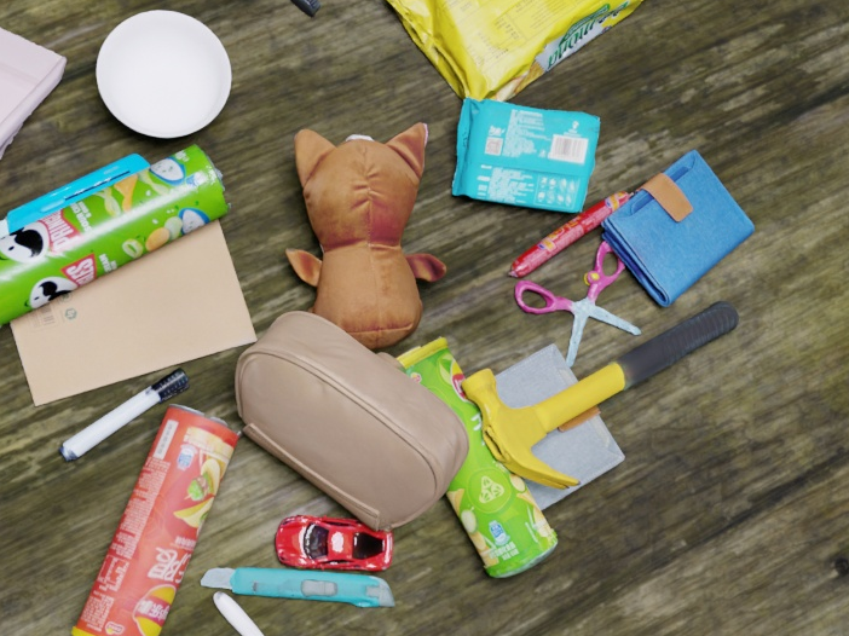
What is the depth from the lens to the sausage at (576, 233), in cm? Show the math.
Edge pixels: (509, 274), (630, 192)
True size across the line of sight ≈ 14.1 cm
Size in pixels = √((630 − 509)² + (274 − 192)²) = 146 px
Focal length ≈ 1110 px
Distance from the camera = focal length × true size / size in pixels = 1110 × 14.1 / 146 = 107.2 cm
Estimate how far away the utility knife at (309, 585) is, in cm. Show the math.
Edge pixels: (204, 574), (392, 594)
True size across the line of sight ≈ 17.0 cm
Size in pixels = √((392 − 204)² + (594 − 574)²) = 189 px
Distance from the camera = focal length × true size / size in pixels = 1110 × 17.0 / 189 = 99.8 cm
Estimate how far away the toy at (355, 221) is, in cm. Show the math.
Edge pixels: (366, 136), (366, 347)
True size across the line of sight ≈ 19.0 cm
Size in pixels = 347 − 136 = 211 px
Distance from the camera = focal length × true size / size in pixels = 1110 × 19.0 / 211 = 100.0 cm
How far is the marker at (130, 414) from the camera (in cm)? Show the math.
Edge pixels: (61, 455), (186, 375)
True size across the line of sight ≈ 13.3 cm
Size in pixels = √((186 − 61)² + (455 − 375)²) = 148 px
Distance from the camera = focal length × true size / size in pixels = 1110 × 13.3 / 148 = 99.8 cm
